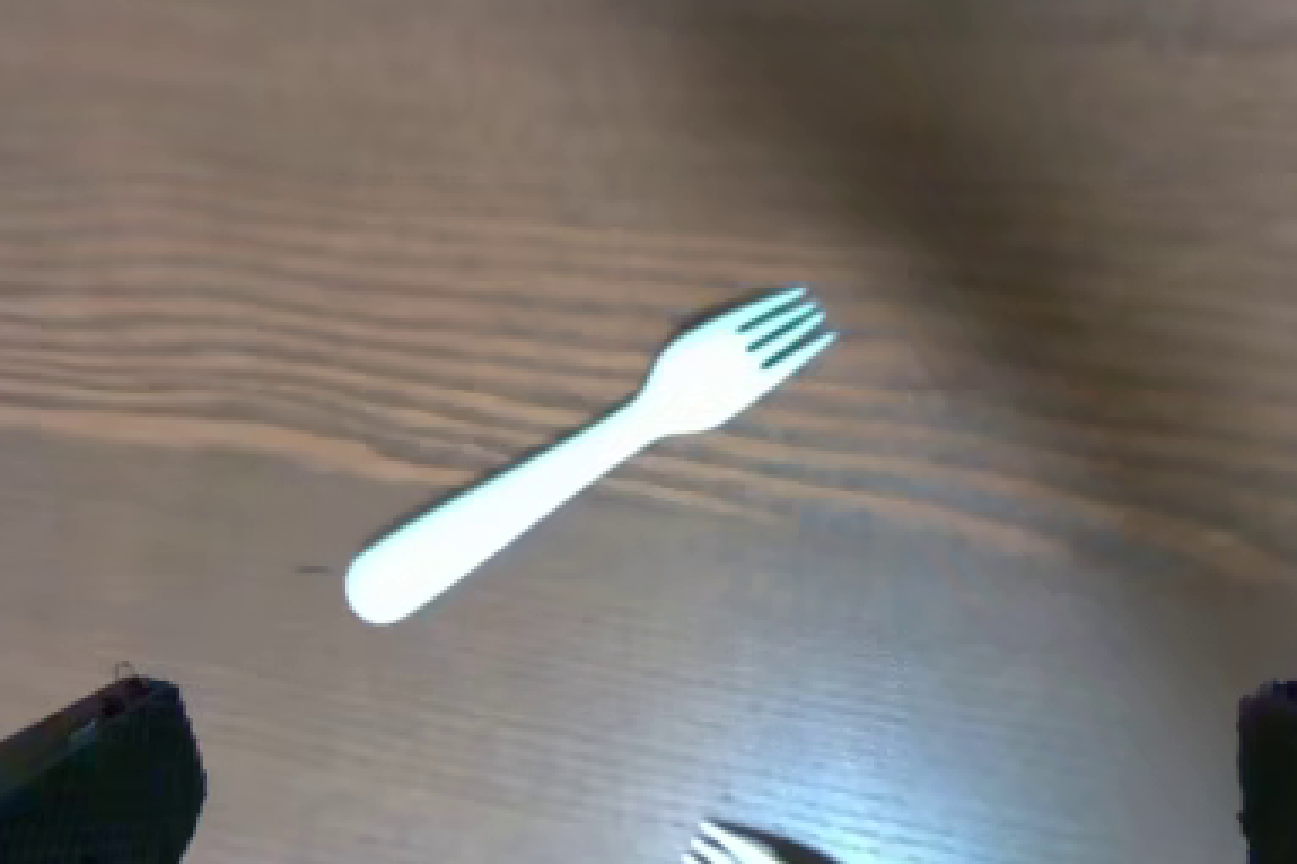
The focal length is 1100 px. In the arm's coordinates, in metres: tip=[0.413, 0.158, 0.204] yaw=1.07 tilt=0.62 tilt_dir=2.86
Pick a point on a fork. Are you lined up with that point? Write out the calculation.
Fork: pixel (733, 360)
Going straight down, the gripper lands at: (809, 587)
Error right in the picture: about -0.022 m
Error up in the picture: about 0.062 m
Picture right, in the arm's axes = (cos(yaw), sin(yaw)) = (cos(1.07), sin(1.07)) = (0.480, 0.877)
Picture up, in the arm's axes = (-sin(yaw), cos(yaw)) = (-0.877, 0.480)
Move = error right * picture right + error up * picture up = -0.022 * (0.480, 0.877) + 0.062 * (-0.877, 0.480) = (-0.065, 0.010) m
New position = tip + move = (0.413, 0.158) + (-0.065, 0.010) = (0.348, 0.168) m
Length of the move = sqrt((-0.065)^2 + 0.010^2) = 0.066 m
Lined up (within 0.02 m)? 0.066 >= 0.02, so no
